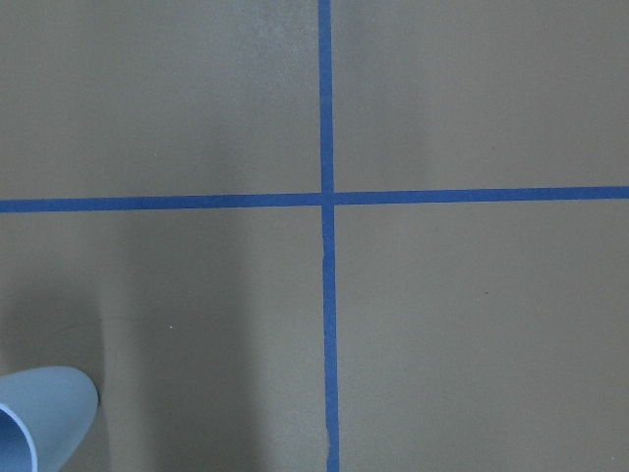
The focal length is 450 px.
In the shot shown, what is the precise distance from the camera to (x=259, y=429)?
0.361m

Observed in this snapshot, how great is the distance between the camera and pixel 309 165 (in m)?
0.362

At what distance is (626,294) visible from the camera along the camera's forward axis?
1.209 feet

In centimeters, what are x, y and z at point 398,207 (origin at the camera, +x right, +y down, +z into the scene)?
(6.7, -2.1, 36.4)

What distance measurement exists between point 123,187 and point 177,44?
0.121 m

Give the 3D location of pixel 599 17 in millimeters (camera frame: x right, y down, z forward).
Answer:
(232, -177, 368)

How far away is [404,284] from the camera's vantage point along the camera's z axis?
1.194ft

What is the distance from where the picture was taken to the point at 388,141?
1.193 feet

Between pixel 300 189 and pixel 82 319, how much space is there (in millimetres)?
200

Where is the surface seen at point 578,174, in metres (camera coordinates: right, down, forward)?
(0.214, -0.049, 0.367)

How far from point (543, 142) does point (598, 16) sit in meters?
0.113

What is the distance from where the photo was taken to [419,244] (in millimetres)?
364

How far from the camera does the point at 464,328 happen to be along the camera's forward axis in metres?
0.365

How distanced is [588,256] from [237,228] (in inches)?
11.21

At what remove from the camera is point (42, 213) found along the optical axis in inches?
14.03

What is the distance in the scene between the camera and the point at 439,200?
0.365 meters

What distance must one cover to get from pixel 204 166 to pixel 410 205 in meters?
0.167

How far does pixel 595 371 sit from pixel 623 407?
0.039 m
